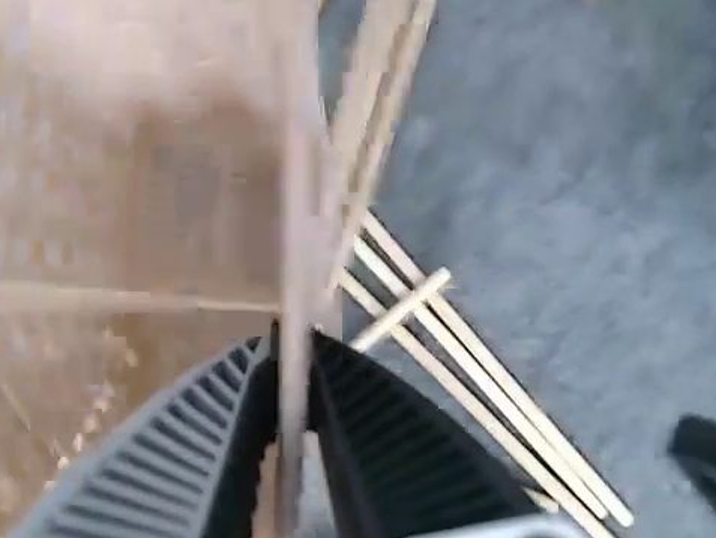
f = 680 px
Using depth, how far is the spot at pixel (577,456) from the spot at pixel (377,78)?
16.6 cm
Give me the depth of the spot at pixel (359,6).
27.5 cm
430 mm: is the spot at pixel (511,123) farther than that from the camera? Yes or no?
no
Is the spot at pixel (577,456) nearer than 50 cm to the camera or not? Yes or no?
yes
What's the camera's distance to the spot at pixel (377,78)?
27.3 cm
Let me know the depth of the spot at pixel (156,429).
10.0 cm
